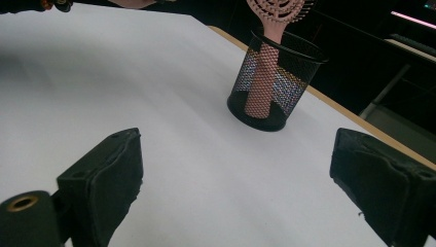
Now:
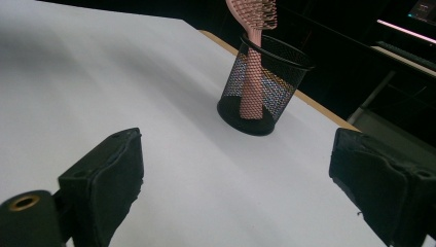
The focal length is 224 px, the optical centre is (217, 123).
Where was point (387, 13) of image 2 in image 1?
[401, 5]
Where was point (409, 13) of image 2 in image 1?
[426, 4]
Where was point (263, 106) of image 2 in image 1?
[274, 101]
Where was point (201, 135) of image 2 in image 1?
[211, 131]
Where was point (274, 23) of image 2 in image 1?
moved
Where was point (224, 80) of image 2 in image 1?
[234, 76]
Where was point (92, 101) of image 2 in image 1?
[102, 97]
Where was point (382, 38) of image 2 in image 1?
[396, 31]
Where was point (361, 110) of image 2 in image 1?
[373, 105]
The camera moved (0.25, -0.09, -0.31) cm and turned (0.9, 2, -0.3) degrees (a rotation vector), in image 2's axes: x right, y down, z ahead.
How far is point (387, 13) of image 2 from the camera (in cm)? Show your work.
In image 1: (401, 5)
Lens distortion: small
With the camera's turn undone = (401, 5) rotated by (-0.9, -2, 0.3) degrees = (387, 13)
Shift in x = 387 - 387 = 0 px, too small to triangulate
Estimated depth ≈ 128.2 cm
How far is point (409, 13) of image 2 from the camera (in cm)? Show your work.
In image 1: (426, 4)
Lens distortion: small
With the camera's turn undone = (426, 4) rotated by (-0.9, -2, 0.3) degrees = (411, 13)
Shift in x = 411 - 409 = 2 px, too small to triangulate
Estimated depth ≈ 122.2 cm
